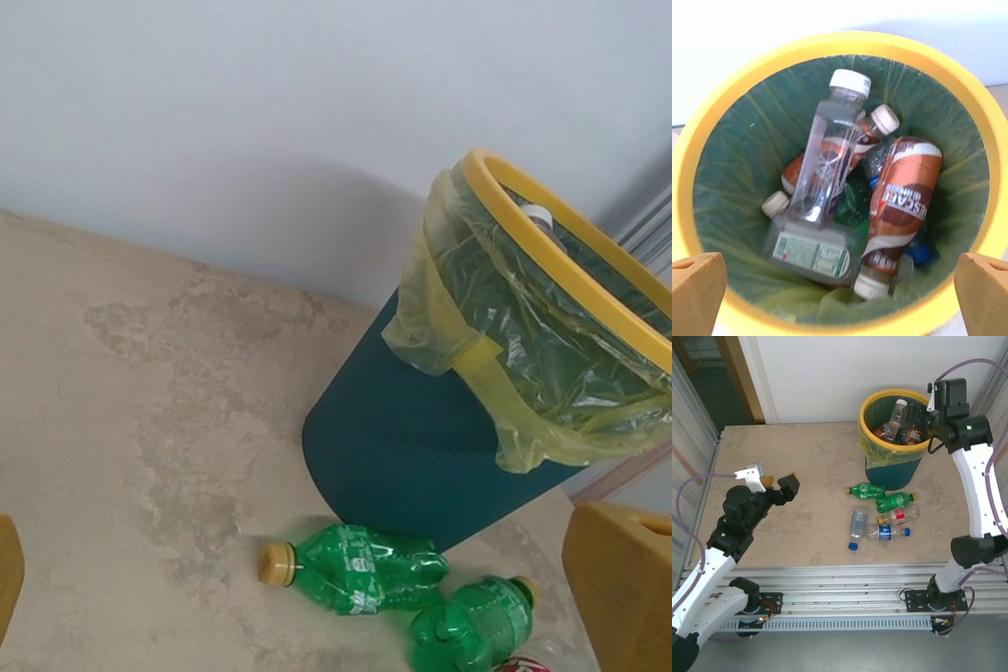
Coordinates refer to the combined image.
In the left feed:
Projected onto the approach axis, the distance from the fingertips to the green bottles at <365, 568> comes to 236 millimetres.
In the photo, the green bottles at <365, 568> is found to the right of the gripper.
